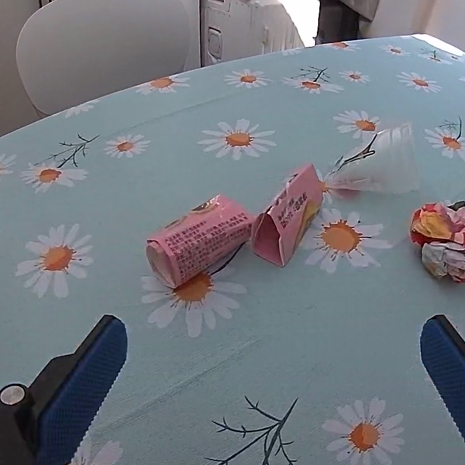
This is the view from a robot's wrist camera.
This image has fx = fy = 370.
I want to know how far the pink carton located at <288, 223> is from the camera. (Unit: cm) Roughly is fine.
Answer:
22 centimeters
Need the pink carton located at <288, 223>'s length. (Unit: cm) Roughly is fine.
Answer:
7 centimeters
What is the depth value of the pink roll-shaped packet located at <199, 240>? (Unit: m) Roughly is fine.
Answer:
0.20 meters
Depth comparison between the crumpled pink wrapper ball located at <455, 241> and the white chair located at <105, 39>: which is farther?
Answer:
the white chair
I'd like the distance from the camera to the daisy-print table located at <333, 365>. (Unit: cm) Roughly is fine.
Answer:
18 centimeters
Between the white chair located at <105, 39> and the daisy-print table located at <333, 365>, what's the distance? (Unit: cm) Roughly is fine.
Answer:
75 centimeters
